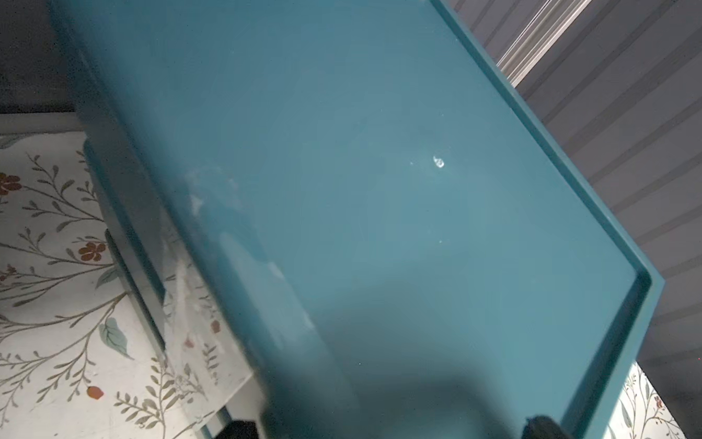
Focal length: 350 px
Question: What distance is the spot at (509,368) from the camera at (centimeters)?
Answer: The spot at (509,368) has a depth from the camera of 10.3 cm.

Question: Depth estimate for the spot at (49,282), please. (in centimeters)
Answer: The range from the camera to the spot at (49,282) is 26.2 cm.

Question: is the spot at (30,191) more distant from the lens than the spot at (353,364)
Answer yes or no.
Answer: yes

Question: Now find how far the spot at (49,282) is from the spot at (353,364). (in centimeters)
Answer: The distance of the spot at (353,364) from the spot at (49,282) is about 27.2 cm.

